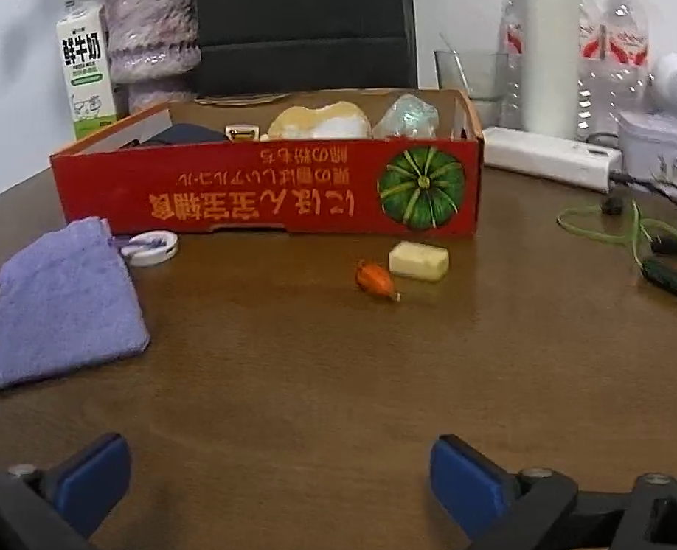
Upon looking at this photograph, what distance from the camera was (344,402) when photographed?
0.763 feet

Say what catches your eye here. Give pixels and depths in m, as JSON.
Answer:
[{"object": "white flask", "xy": [549, 38], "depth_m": 0.503}, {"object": "red cardboard box", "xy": [268, 200], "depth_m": 0.382}, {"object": "white round tin", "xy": [154, 246], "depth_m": 0.374}, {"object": "pale yellow block", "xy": [419, 261], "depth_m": 0.323}, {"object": "purple cloth pouch", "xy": [66, 296], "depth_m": 0.310}]

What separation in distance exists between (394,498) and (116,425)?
12.4 centimetres

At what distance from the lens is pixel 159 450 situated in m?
0.207

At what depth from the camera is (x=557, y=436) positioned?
0.677 ft

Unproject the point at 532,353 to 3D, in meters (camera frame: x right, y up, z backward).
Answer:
(0.096, -0.037, -0.257)

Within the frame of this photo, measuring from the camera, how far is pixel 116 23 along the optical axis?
2.038ft

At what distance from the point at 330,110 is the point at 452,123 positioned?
0.129 meters

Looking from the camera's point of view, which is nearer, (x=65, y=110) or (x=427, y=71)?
(x=427, y=71)

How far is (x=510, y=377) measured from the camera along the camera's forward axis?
0.793 ft

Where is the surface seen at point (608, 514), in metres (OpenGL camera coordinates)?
(0.048, -0.040, -0.080)

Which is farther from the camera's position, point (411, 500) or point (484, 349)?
point (484, 349)

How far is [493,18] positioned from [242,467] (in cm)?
64.2

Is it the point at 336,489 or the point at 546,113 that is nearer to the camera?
the point at 336,489

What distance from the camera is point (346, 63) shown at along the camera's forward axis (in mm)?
600

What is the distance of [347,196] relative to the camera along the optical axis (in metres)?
0.372

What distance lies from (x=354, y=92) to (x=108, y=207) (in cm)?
28.3

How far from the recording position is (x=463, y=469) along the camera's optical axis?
0.118 metres
